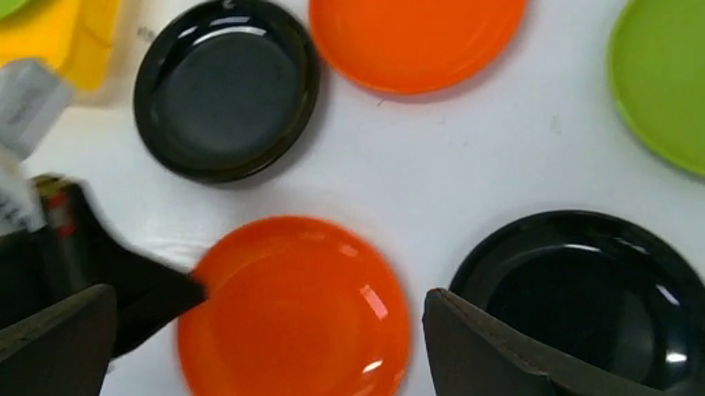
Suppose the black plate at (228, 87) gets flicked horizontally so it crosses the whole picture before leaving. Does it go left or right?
Right.
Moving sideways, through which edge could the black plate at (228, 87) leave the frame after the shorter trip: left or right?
Left.
